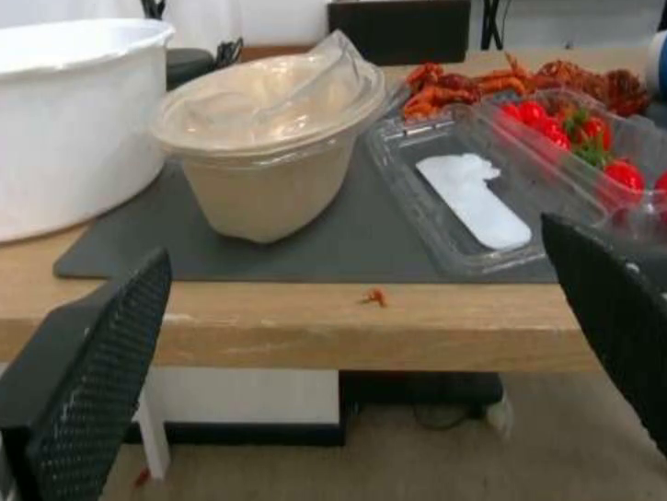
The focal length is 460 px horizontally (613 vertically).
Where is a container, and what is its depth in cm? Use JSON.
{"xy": [259, 132], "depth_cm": 23.6}
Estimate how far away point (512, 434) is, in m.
1.167
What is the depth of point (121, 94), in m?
0.311
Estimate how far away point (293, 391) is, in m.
1.136
